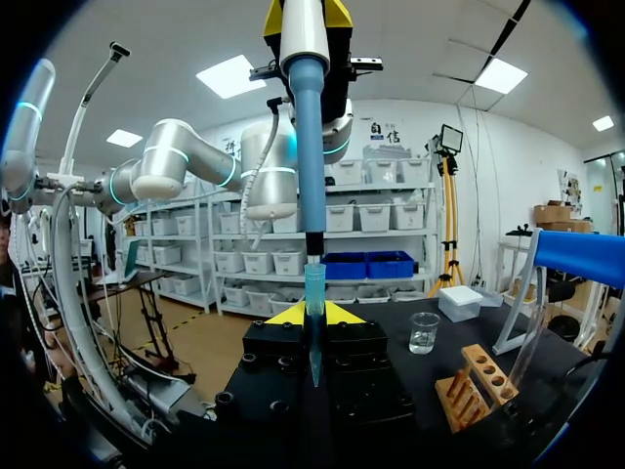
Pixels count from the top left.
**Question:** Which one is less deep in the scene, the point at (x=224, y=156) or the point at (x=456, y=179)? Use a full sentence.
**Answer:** Of the point at (x=224, y=156) and the point at (x=456, y=179), the shallower in depth is the point at (x=224, y=156).

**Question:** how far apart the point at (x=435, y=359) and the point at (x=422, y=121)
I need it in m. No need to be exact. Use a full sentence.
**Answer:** The point at (x=435, y=359) and the point at (x=422, y=121) sit about 2.7 metres from each other.

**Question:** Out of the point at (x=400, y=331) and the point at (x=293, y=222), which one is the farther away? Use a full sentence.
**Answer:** Of the point at (x=400, y=331) and the point at (x=293, y=222), the one sitting further away is the point at (x=293, y=222).

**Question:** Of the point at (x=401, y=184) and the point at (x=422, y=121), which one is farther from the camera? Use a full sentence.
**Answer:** Of the two, the point at (x=422, y=121) and the point at (x=401, y=184), the farther is the point at (x=422, y=121).

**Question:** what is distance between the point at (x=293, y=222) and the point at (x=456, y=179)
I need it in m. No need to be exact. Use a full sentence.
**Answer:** Measured in 3D, the distance from the point at (x=293, y=222) to the point at (x=456, y=179) is 2.0 metres.

